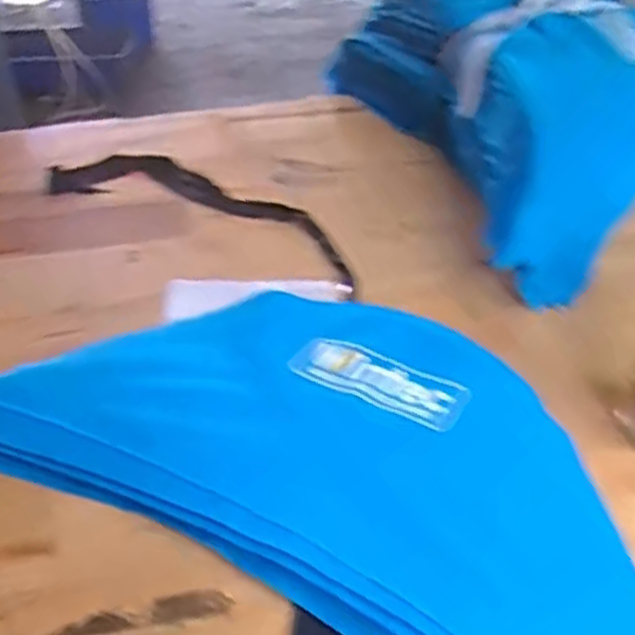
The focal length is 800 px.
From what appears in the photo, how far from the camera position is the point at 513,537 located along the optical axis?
1.757 ft

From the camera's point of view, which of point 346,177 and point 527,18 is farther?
point 346,177

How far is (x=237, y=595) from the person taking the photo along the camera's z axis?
515mm

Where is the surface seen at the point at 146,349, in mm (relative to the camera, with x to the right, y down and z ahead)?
(-138, 26, 634)

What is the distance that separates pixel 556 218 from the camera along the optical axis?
2.214ft

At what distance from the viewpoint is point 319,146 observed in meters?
1.019

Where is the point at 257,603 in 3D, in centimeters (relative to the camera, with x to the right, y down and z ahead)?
(-3.9, 18.3, 50.8)

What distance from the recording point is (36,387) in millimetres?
610

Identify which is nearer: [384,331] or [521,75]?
[384,331]

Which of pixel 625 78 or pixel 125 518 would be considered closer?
pixel 125 518

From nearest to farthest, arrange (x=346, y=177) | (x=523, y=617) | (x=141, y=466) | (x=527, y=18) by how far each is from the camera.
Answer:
1. (x=523, y=617)
2. (x=141, y=466)
3. (x=527, y=18)
4. (x=346, y=177)

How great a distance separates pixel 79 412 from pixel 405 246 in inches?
15.24

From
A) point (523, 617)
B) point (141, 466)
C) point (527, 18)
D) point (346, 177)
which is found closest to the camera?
point (523, 617)

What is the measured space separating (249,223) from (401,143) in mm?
275

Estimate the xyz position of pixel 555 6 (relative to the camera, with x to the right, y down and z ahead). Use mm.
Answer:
(255, -335, 877)

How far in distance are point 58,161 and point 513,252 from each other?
0.562m

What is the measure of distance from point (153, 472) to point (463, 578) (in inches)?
8.95

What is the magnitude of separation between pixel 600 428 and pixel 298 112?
2.035 feet

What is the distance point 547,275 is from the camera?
2.325ft

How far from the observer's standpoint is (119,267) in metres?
0.805

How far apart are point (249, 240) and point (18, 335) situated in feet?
0.832

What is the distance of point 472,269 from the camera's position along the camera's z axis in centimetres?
79.7

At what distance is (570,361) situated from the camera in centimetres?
69.0
